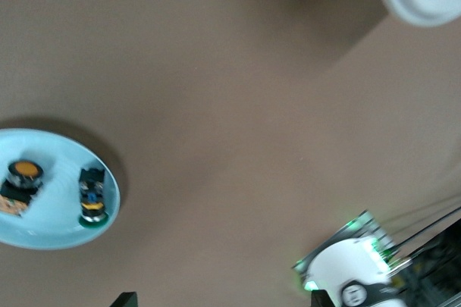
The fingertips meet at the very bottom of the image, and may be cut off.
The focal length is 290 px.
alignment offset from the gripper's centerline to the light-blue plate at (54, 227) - Left by 27.0 cm; down by 2.3 cm
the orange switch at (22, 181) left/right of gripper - Left
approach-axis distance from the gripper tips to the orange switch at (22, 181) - 18.6 cm
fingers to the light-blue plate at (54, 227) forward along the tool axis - 26.2 cm
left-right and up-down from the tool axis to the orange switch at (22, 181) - Left by 25.4 cm; up by 5.0 cm
